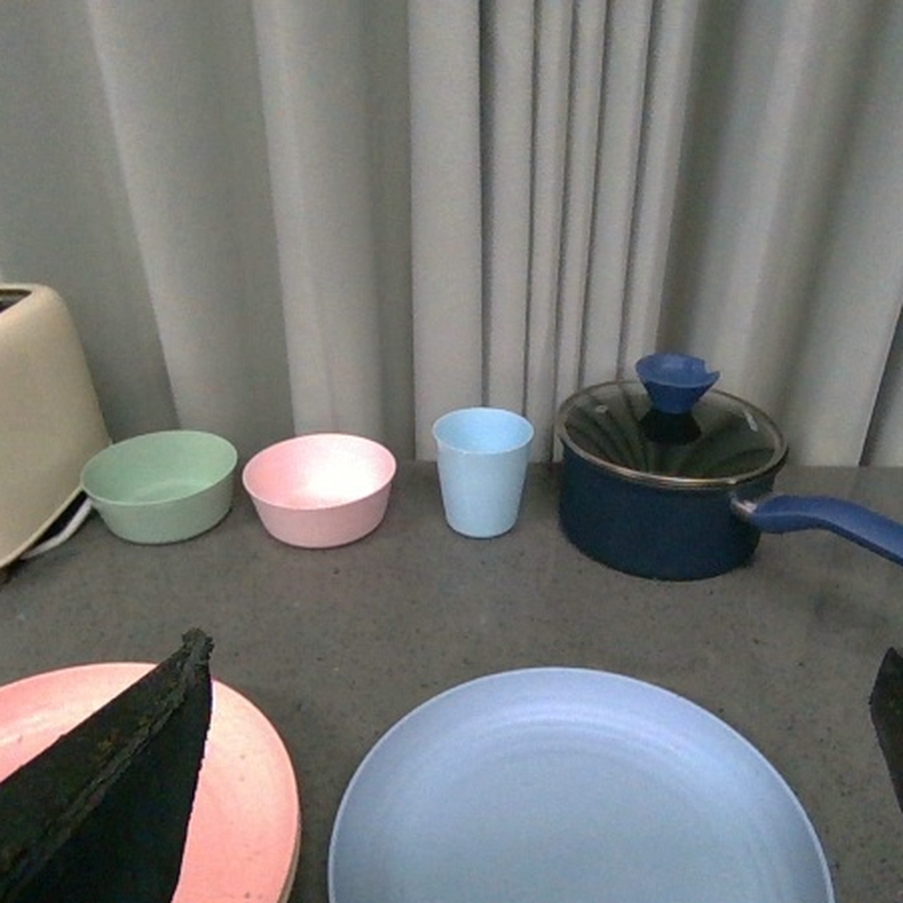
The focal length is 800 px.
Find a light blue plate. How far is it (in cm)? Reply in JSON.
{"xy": [546, 813], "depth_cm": 39.8}
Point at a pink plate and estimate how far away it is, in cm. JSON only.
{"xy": [243, 831], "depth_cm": 37.2}
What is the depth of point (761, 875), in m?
0.37
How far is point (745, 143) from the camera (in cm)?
59.6
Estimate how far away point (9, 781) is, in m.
0.07
